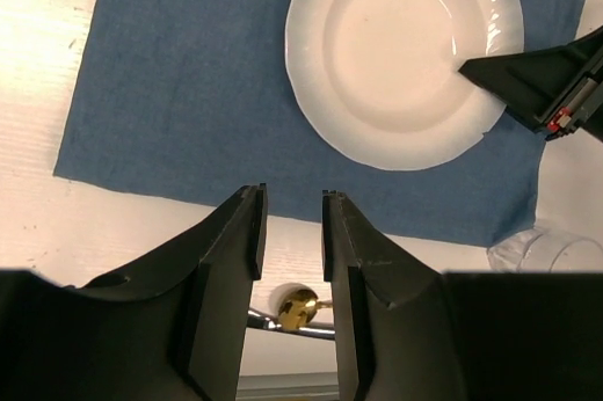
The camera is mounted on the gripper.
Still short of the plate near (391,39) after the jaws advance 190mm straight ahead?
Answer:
Yes
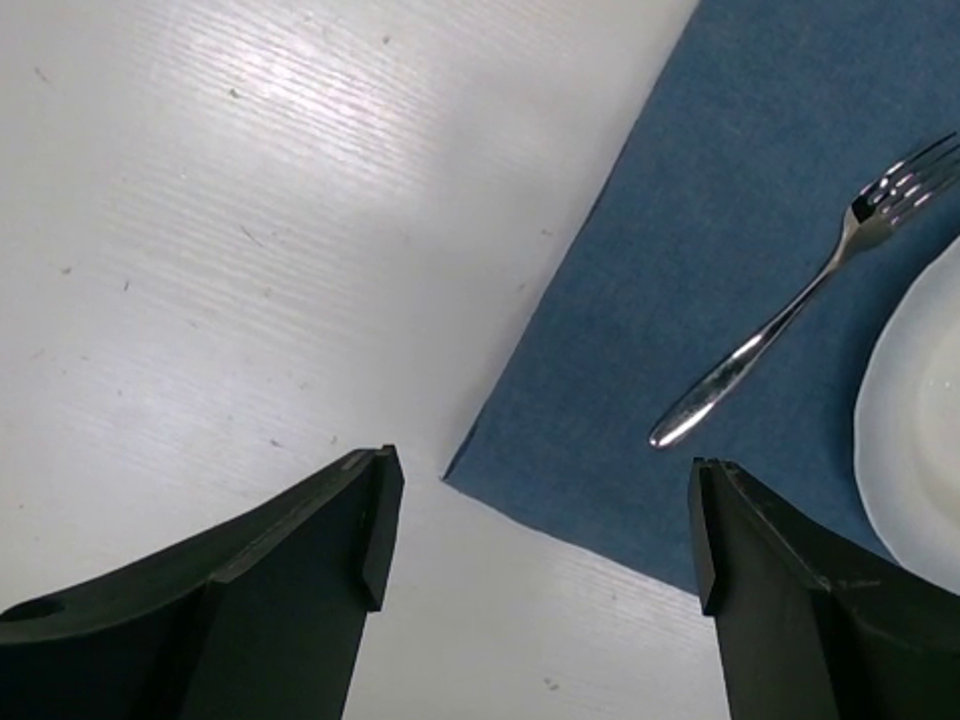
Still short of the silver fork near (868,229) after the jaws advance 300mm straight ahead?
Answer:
No
